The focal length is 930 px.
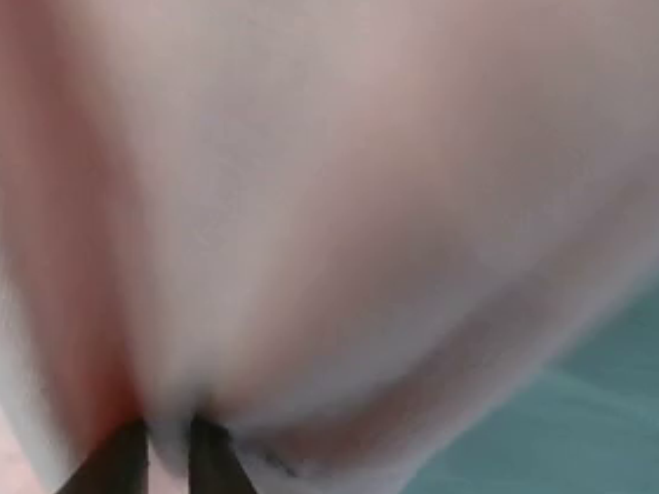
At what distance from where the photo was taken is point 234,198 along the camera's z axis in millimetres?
106

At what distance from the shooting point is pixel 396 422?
0.123 m

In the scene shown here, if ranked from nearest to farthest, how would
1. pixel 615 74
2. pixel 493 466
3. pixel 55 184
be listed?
pixel 615 74 < pixel 55 184 < pixel 493 466

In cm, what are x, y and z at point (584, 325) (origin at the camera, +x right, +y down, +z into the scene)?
(2.7, 0.9, 10.3)

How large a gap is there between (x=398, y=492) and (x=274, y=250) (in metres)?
0.050

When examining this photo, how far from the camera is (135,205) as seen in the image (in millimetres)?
111

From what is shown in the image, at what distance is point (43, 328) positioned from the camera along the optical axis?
122mm

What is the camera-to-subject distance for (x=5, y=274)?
0.115 meters

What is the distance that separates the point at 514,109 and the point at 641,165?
12 mm

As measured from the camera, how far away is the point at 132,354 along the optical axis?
5.11 inches

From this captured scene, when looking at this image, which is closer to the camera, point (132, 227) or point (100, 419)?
point (132, 227)

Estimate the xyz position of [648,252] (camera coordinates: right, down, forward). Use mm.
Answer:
(30, 1, 94)

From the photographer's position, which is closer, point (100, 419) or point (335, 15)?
point (335, 15)

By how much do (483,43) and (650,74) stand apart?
14 millimetres

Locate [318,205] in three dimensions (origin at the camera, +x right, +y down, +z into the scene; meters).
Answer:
(-0.001, -0.004, 0.103)

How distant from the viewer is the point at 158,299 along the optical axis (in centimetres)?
12.1

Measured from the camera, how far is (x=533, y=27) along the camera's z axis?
3.31 inches

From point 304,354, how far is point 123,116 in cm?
3.8

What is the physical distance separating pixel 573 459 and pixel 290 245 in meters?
0.048

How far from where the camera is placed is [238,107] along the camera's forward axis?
9.7 cm

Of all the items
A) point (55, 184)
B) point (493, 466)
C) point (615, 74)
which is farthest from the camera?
point (493, 466)

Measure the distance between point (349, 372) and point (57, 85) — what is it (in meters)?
0.050
